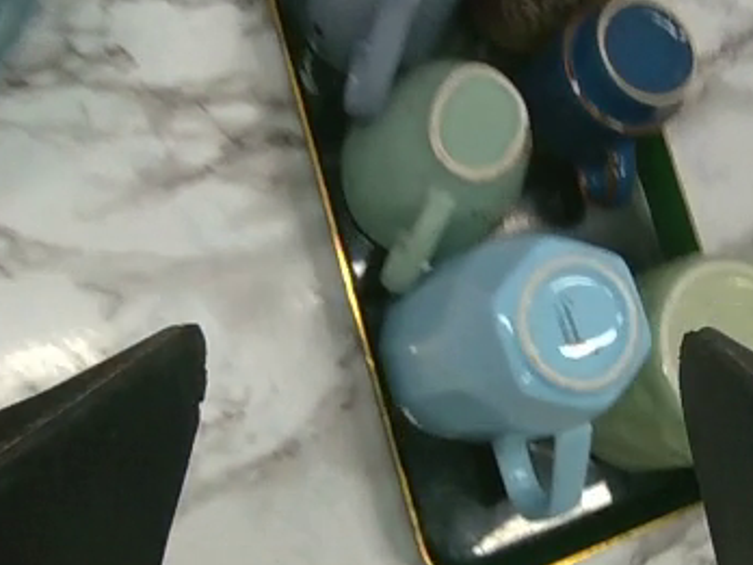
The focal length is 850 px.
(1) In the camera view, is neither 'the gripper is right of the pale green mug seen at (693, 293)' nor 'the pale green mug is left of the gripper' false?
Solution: no
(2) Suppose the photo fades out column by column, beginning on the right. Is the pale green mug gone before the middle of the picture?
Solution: yes
